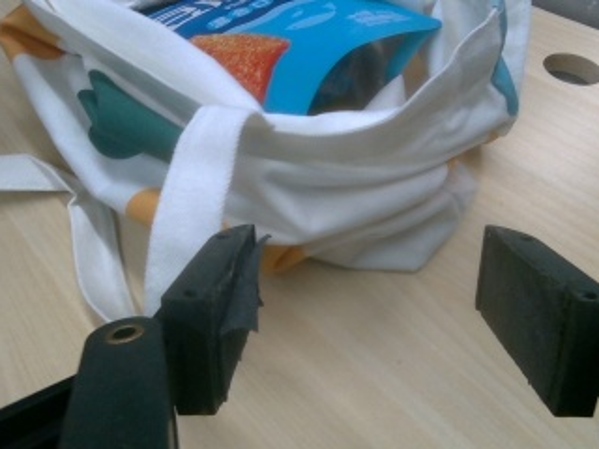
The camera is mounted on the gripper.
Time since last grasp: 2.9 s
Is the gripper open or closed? The gripper is open.
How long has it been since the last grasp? It has been 2.9 s since the last grasp.
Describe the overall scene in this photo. A mostly white bag with orange and green patches sits on a light wood-coloured surface, with a blue package showing at its opening. Two dark gripper jaws reach in from the lower part of the view. A round hole can be seen in the surface at the upper right.
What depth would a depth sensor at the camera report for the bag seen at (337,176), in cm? About 16.8 cm.
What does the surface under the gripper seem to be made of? Light-coloured wood or wood laminate
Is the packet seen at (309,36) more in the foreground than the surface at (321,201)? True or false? False.
